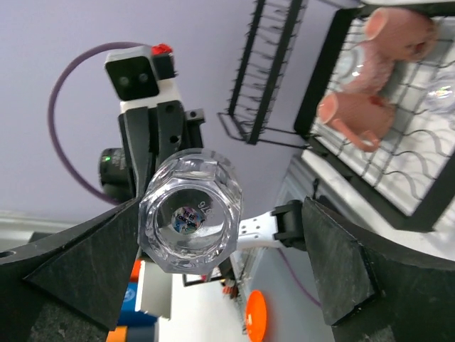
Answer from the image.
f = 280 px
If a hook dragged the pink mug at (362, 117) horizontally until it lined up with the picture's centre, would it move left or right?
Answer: left
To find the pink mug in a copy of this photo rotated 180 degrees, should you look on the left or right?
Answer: left
